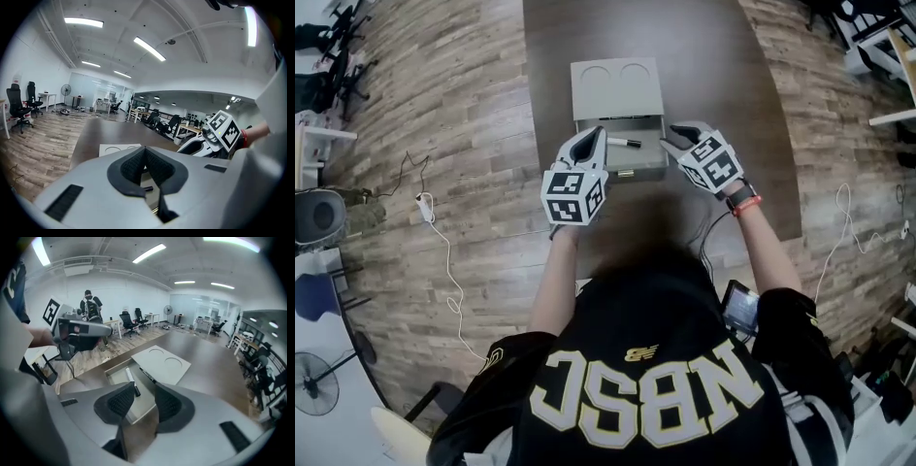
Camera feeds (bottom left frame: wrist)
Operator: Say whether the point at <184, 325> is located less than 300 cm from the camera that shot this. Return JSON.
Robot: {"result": false}
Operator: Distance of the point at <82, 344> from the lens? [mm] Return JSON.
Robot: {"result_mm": 142}
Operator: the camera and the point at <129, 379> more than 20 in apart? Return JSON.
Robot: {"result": false}
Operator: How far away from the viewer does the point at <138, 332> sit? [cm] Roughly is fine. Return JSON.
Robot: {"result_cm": 310}
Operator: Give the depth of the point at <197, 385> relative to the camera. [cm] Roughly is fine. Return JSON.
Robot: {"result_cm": 23}
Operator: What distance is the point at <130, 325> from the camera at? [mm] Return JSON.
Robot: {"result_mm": 2589}
